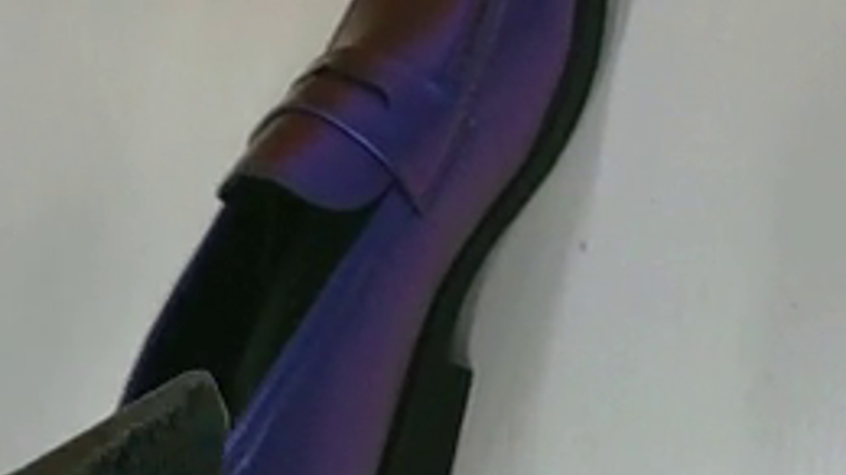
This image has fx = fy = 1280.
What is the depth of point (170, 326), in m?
0.411
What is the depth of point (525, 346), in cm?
43.7
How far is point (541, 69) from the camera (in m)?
0.425
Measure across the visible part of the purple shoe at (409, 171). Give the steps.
Physical size ≈ 9.0 cm
Edge pixels: (266, 121), (518, 210)
Size in the image = √((518 - 266)² + (210 - 121)²) = 267 px
